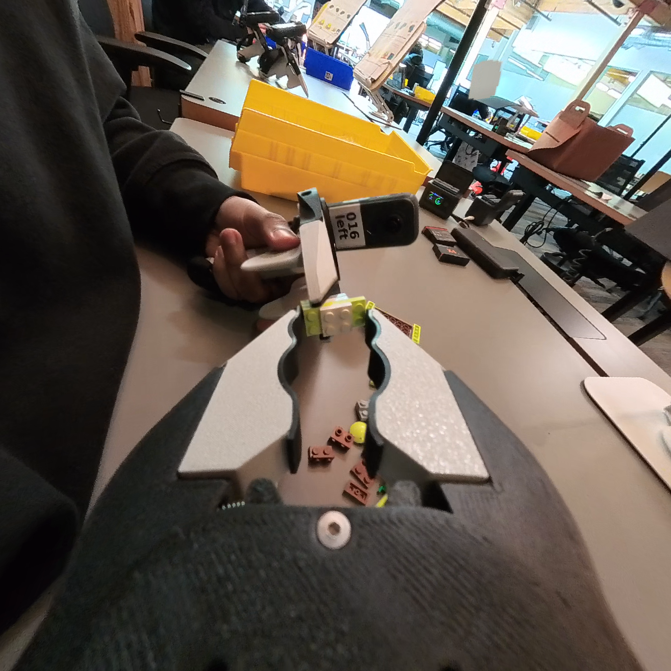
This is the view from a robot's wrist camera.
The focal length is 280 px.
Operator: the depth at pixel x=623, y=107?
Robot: The range from the camera to pixel x=623, y=107 is 4902 millimeters.
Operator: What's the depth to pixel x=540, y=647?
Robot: Looking through the camera, pixel x=540, y=647 is about 38 millimeters away.
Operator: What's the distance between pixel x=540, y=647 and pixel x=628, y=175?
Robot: The distance separating pixel x=540, y=647 and pixel x=628, y=175 is roughly 4066 millimeters.
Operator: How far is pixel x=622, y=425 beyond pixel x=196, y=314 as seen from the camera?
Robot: Seen from the camera, pixel x=622, y=425 lies further off than pixel x=196, y=314 by about 68 millimeters.
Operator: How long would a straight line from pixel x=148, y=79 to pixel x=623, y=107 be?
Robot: A straight line from pixel x=148, y=79 to pixel x=623, y=107 would be 7493 millimeters long.
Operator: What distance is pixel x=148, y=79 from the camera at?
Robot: Measured from the camera, pixel x=148, y=79 is 1147 millimeters away.
